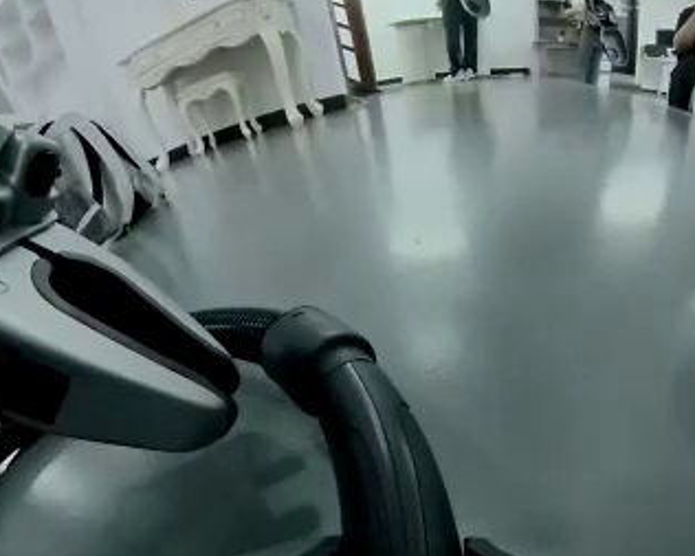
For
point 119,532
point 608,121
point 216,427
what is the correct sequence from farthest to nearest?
1. point 608,121
2. point 119,532
3. point 216,427

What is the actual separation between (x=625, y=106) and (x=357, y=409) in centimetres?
190.1

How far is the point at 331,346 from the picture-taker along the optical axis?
14.2 cm

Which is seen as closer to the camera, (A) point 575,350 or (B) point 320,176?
(A) point 575,350

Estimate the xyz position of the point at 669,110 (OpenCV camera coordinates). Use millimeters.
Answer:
(1469, -945, 1171)

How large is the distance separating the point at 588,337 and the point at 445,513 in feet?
0.704

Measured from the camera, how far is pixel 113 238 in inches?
35.36

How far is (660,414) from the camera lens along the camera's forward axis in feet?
0.486

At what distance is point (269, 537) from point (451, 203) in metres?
0.474

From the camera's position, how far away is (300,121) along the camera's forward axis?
6.123ft

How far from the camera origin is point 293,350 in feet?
0.477

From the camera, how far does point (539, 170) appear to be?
21.99 inches

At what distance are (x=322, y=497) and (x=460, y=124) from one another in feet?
3.752

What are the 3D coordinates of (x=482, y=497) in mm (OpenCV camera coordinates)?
(74, 121, 147)

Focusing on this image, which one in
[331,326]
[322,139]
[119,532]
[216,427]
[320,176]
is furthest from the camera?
[322,139]

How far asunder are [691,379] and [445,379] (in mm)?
194

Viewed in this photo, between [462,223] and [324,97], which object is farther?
[324,97]

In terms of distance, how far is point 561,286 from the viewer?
0.916ft

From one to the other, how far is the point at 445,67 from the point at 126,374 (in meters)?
4.494

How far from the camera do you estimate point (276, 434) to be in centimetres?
22.2

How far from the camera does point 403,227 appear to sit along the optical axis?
456 millimetres

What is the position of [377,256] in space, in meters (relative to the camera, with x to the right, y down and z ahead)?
(0.035, -0.027, 0.406)

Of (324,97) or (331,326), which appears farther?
(324,97)
